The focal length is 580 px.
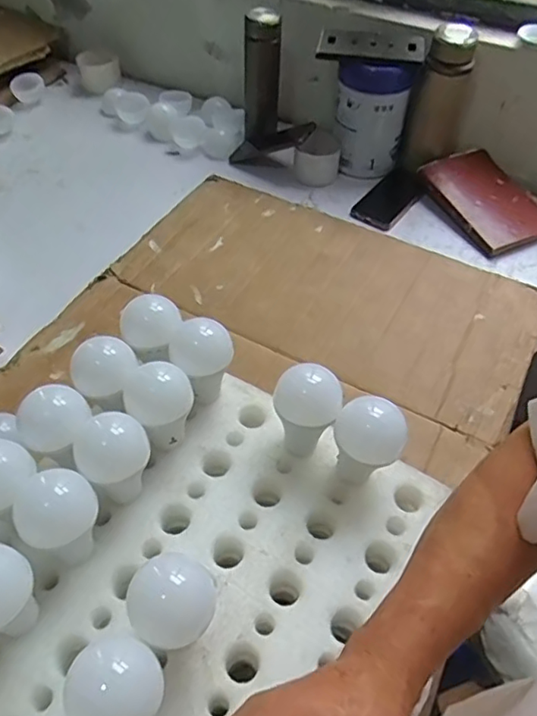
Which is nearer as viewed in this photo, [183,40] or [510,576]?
[510,576]

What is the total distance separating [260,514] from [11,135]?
94.3 cm

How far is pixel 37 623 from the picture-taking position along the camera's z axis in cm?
49.6

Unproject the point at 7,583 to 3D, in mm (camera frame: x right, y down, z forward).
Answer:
(-200, 173, 444)

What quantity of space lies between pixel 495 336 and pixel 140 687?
634 millimetres

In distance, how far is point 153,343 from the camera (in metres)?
0.599

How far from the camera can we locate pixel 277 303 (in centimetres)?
84.1

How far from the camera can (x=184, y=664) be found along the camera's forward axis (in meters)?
0.471

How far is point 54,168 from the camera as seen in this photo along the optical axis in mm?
1074

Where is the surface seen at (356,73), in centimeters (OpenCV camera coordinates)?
(14.1, -45.9, 93.4)

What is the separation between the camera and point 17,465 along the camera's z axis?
1.645 ft

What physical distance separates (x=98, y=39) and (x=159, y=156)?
0.412 m

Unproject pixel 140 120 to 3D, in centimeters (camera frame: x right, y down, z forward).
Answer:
(-25.1, -46.7, 113.0)

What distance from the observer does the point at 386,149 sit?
102.1 cm

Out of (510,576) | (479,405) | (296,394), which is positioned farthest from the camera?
(479,405)

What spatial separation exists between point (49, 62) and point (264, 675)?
1309 mm

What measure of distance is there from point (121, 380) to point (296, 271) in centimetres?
40.4

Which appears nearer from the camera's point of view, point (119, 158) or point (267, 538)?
point (267, 538)

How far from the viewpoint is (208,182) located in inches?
40.51

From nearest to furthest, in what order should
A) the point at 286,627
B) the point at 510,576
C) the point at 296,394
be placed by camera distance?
the point at 510,576
the point at 286,627
the point at 296,394

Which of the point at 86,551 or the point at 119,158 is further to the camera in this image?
the point at 119,158

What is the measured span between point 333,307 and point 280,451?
1.005ft

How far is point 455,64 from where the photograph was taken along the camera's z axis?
0.906 metres
